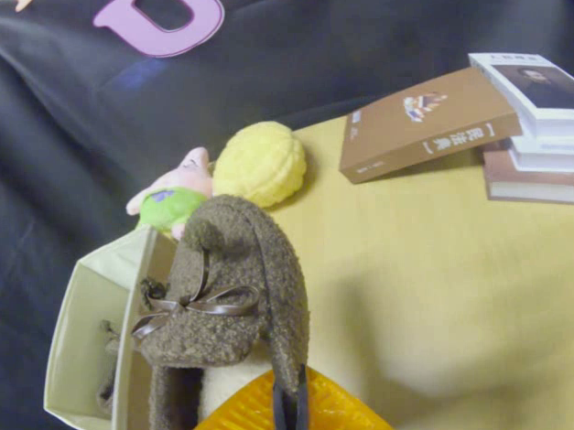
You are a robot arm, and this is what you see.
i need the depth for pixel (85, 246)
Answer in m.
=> 0.782 m
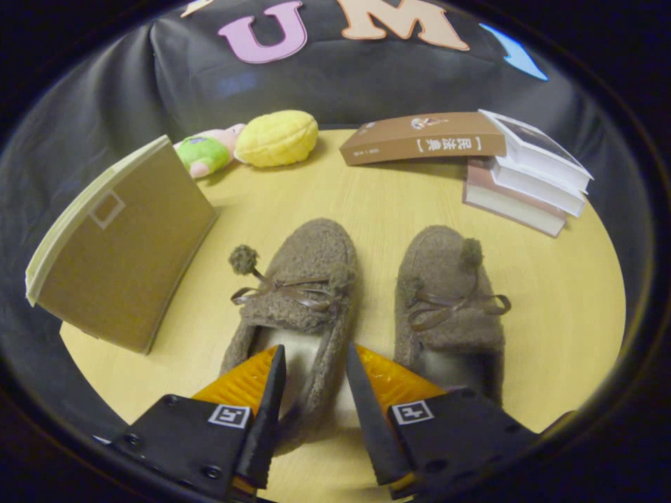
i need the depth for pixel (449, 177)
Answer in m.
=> 0.322 m
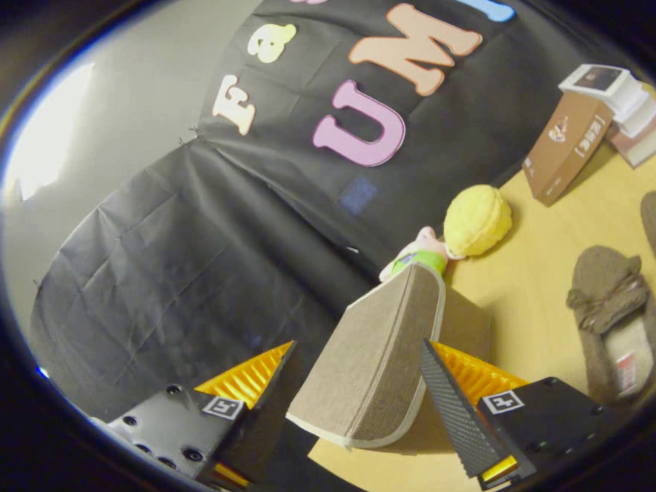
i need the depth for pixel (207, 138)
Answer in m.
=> 1.167 m
